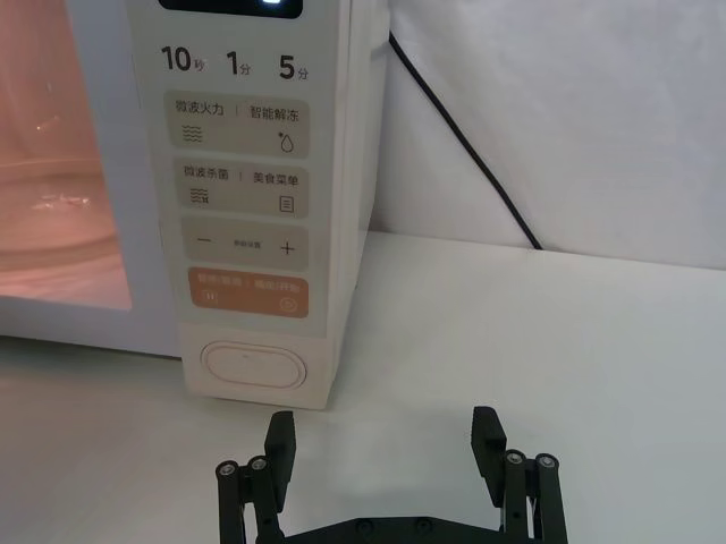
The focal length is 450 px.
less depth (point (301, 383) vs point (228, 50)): point (228, 50)
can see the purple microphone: no
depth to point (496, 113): 43.3 cm
